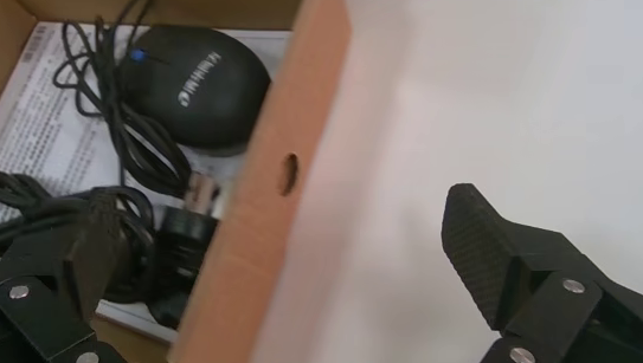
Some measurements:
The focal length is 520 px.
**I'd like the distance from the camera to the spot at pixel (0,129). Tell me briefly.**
About 32.0 centimeters.

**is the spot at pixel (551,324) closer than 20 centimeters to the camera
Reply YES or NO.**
YES

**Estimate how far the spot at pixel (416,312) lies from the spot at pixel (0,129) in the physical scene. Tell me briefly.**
The distance is about 28.6 centimeters.

